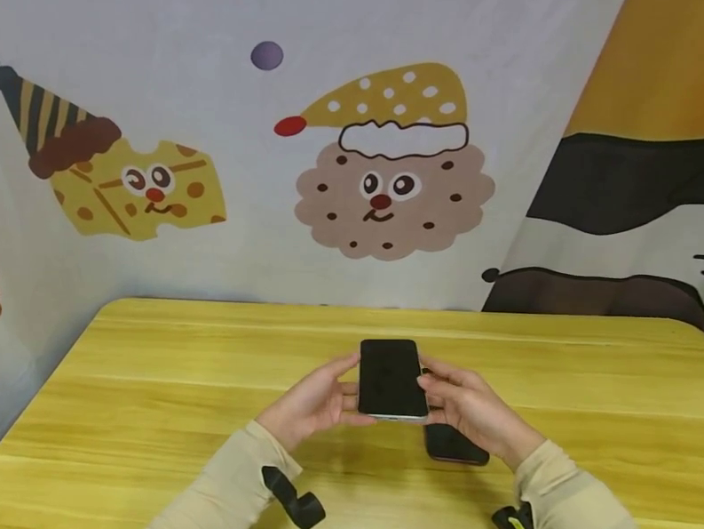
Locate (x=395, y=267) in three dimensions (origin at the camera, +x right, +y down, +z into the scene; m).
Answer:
(0.069, 0.007, 0.708)

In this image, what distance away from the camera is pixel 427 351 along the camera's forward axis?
68.3 centimetres

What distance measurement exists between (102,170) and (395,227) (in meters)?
0.455

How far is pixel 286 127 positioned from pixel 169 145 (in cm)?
17.4

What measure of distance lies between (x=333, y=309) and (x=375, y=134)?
0.354 m

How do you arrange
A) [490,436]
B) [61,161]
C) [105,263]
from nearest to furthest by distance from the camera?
[490,436] → [61,161] → [105,263]

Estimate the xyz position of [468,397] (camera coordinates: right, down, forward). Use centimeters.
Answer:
(11.1, 14.2, 42.3)

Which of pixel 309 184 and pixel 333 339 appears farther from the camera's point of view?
pixel 333 339

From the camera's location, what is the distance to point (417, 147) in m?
0.560

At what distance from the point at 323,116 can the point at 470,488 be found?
1.689 feet

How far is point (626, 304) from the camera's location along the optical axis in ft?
2.583

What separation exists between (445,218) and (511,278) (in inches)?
7.36

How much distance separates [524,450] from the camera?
40.9 centimetres

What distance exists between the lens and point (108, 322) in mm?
665

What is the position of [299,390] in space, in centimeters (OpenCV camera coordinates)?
(-5.2, 14.0, 41.0)

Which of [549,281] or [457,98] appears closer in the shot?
[457,98]

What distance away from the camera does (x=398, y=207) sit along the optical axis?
2.037 feet

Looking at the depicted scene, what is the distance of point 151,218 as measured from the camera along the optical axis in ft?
2.107

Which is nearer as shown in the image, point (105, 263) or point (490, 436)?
point (490, 436)

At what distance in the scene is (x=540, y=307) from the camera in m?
0.791

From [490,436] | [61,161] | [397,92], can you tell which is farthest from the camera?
[61,161]

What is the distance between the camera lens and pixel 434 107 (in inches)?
20.67

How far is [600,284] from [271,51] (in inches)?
25.38
